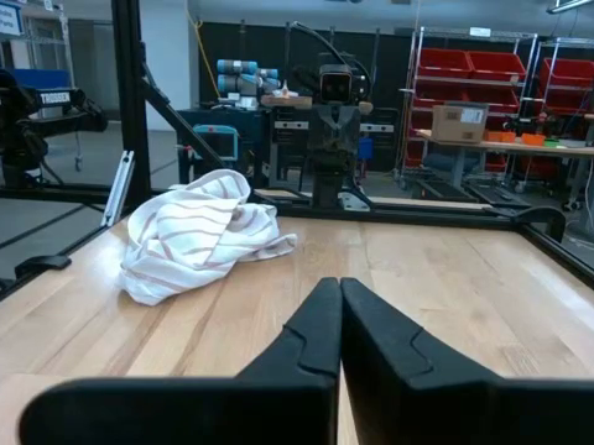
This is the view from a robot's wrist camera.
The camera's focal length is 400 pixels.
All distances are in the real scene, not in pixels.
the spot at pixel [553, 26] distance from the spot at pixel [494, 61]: 0.96 metres
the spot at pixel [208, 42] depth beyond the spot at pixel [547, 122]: 1.19 metres
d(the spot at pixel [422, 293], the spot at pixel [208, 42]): 4.72 metres
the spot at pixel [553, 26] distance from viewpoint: 4.32 metres
